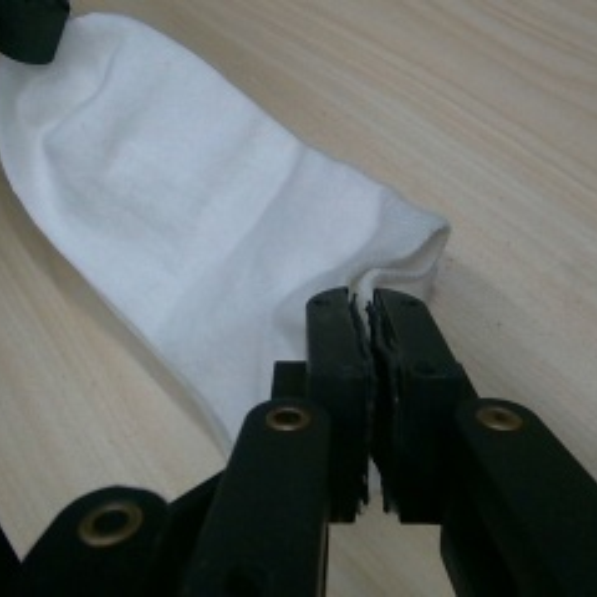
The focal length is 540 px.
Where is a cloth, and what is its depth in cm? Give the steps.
Pixel: (212, 222)
Edges: (93, 285), (275, 123)
Span in pixels = sqrt((275 - 93)^2 + (285 - 123)^2) = 244 px
Physical span: about 7.7 cm
Depth = focal length * physical span / span in pixels = 540 * 7.7 / 244 = 17.0 cm
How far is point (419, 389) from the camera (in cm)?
7.5
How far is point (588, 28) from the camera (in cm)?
21.3
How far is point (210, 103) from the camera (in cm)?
16.8
